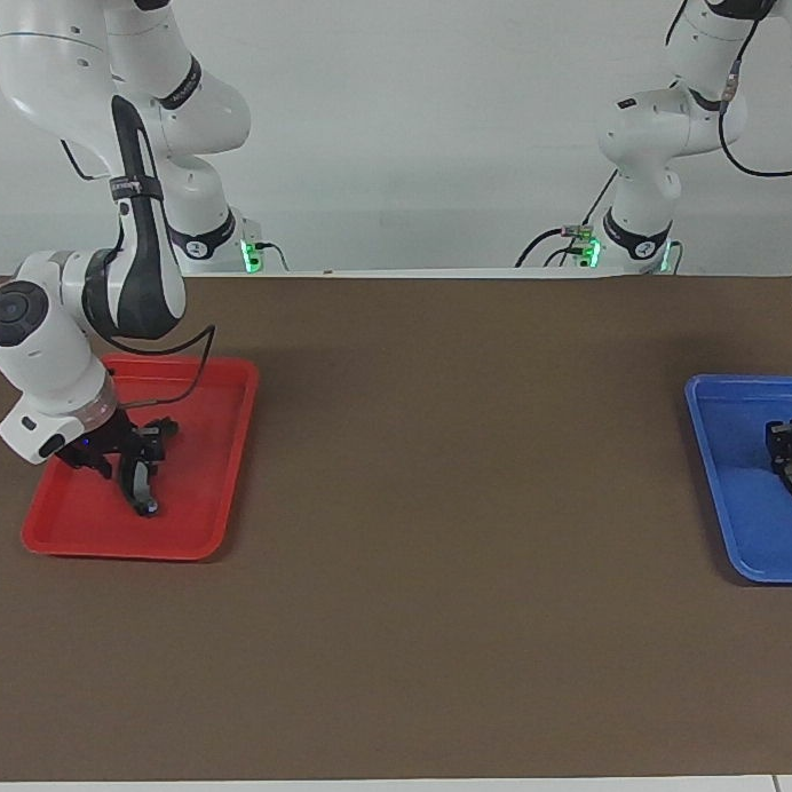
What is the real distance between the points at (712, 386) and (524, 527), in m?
0.382
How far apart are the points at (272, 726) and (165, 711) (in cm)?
12.9
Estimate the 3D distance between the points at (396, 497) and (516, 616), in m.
0.231
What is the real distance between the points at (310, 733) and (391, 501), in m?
0.313
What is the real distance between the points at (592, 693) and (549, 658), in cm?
6.1
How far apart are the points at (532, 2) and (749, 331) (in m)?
0.843
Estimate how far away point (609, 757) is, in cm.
79.9
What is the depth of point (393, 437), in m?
1.048
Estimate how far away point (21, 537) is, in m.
0.920
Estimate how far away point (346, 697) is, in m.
0.832
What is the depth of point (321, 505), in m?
0.981
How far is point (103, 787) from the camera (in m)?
0.773
